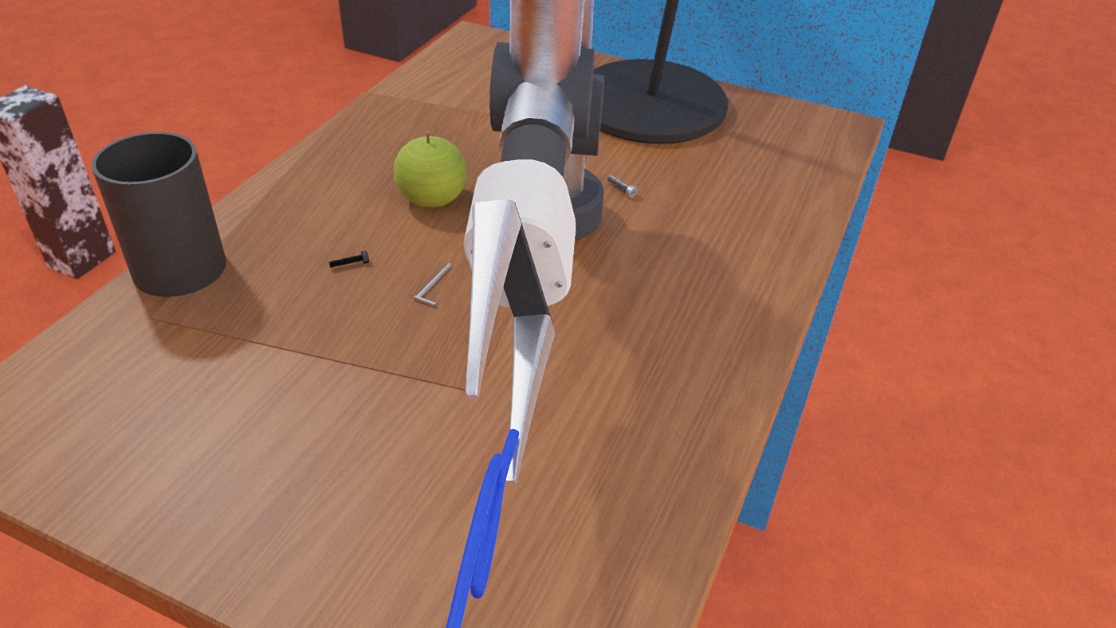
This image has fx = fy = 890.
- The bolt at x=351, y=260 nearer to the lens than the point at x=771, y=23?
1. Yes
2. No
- 1
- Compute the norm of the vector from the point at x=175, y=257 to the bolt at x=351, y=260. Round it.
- 5 in
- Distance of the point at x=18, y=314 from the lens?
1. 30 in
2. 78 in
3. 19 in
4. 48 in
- 2
